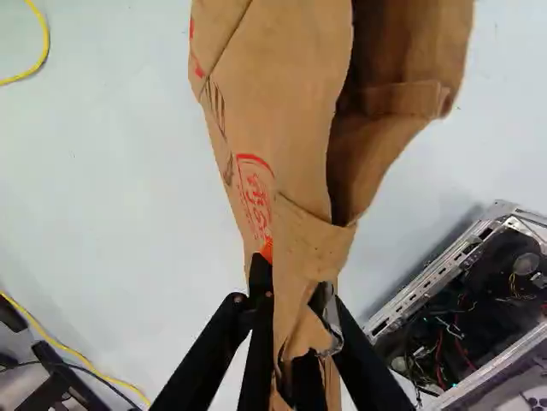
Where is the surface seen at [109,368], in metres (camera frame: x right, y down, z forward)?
(-0.756, 0.689, 0.868)

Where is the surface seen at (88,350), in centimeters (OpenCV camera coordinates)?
(-83.4, 59.9, 84.9)

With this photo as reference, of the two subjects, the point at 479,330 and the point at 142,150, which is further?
the point at 142,150

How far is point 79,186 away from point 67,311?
56.2 cm

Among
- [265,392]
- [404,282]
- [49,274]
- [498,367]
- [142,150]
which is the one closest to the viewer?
[265,392]

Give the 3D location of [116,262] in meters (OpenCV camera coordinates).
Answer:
(-0.557, 0.170, 0.683)

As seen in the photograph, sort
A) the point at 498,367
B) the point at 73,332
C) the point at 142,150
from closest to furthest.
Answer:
the point at 498,367, the point at 142,150, the point at 73,332

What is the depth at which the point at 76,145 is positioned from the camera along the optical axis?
57.6cm

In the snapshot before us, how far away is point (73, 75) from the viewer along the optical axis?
0.518 metres

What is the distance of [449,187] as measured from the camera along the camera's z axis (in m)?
0.514

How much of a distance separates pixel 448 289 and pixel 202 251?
68.4 cm

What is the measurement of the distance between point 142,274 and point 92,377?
2.401 ft

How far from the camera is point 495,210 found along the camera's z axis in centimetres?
47.0

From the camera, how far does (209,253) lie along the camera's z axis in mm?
630

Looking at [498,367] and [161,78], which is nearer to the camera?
[498,367]

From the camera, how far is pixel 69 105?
54.3cm

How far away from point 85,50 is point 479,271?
1.111m

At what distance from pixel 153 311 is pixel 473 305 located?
95.9 centimetres

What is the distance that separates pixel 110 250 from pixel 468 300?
3.405ft

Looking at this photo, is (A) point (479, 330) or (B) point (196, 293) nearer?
(A) point (479, 330)

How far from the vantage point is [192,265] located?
25.63 inches

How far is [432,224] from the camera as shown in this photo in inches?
21.87

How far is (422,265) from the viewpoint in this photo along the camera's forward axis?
59.9cm
